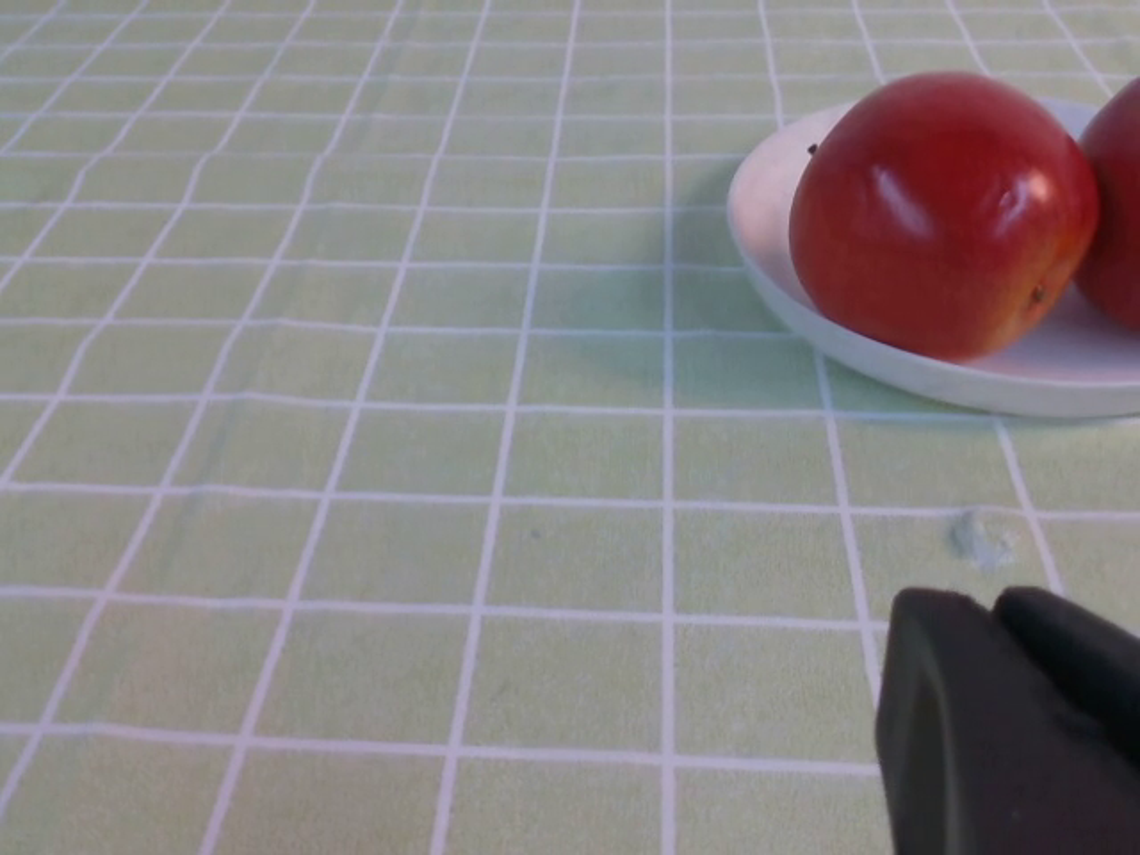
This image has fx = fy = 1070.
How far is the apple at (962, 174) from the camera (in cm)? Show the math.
Physical size ≈ 8.0 cm
Endpoints: (879, 341), (1008, 83)
Apparent size = √((1008 − 879)² + (341 − 83)²) = 288 px
Depth = focal length × physical size / apparent size = 1070 × 8.0 / 288 = 29.7 cm
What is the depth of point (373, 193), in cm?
43.4
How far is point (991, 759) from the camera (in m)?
0.077
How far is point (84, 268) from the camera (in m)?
0.402
